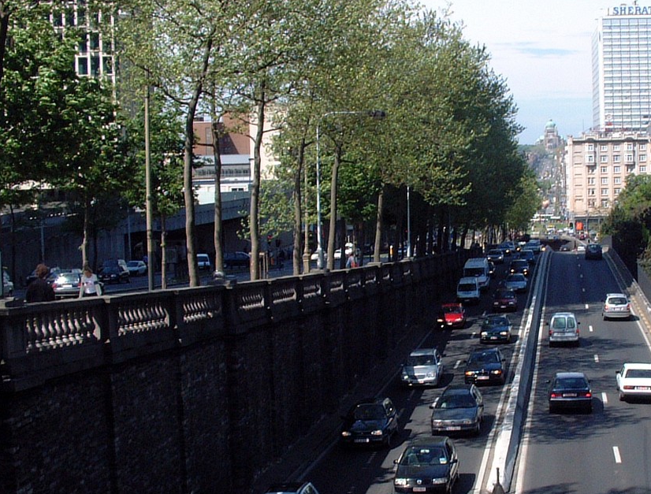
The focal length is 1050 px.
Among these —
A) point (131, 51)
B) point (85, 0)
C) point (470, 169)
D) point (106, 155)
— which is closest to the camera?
point (85, 0)

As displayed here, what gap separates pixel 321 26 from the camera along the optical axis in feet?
108

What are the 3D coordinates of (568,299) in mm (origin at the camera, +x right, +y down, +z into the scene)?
(17185, 3755, 73511)

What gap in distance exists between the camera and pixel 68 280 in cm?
5371

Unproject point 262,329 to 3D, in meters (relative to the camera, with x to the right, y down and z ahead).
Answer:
(-1.78, 2.37, 30.57)

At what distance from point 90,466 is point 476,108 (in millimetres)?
55073

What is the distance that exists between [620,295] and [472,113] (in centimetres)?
1571

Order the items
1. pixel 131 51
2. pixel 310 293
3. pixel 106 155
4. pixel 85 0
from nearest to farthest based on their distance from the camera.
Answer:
1. pixel 85 0
2. pixel 131 51
3. pixel 310 293
4. pixel 106 155

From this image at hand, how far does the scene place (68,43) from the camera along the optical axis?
41911 millimetres

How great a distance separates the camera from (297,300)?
34.3m

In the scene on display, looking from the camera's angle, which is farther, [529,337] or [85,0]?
[529,337]

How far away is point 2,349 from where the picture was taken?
15570mm

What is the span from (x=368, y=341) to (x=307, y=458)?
1517 centimetres

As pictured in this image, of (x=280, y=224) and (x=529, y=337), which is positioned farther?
(x=280, y=224)

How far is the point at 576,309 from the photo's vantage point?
6769cm

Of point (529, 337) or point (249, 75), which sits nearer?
point (249, 75)

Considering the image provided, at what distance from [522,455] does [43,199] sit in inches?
1483

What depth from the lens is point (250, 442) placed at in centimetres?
2850

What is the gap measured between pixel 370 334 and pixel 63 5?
27.6m

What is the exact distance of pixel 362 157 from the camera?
53.3m

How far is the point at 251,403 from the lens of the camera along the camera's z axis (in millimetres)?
28844

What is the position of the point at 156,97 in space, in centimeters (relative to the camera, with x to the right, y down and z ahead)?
(-504, -449, 3169)

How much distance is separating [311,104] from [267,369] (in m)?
13.0
